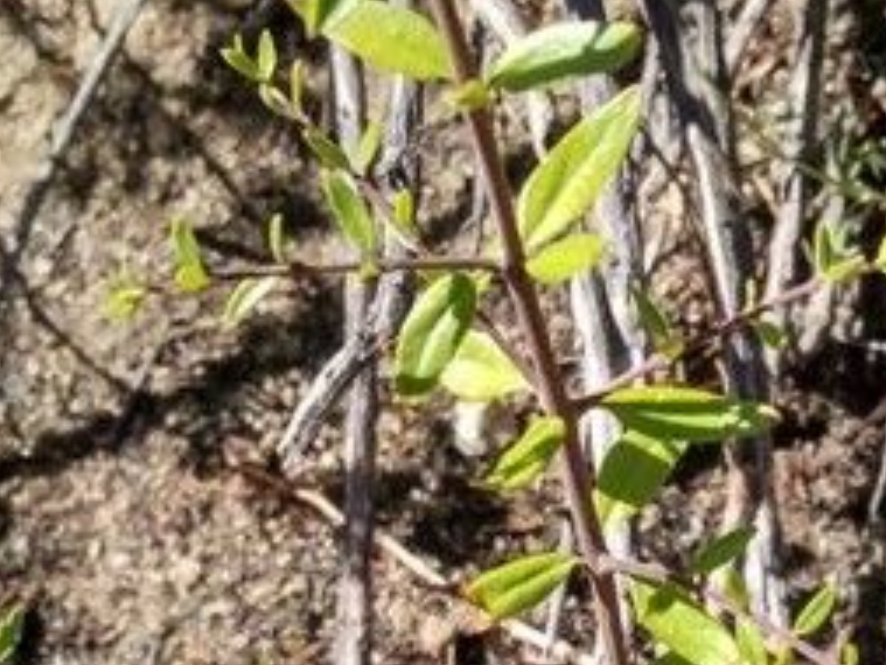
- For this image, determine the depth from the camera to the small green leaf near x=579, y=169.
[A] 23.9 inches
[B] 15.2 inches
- A
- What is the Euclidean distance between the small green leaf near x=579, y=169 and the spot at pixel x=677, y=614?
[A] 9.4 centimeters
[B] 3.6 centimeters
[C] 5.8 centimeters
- A
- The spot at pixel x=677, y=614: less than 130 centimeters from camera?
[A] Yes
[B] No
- A
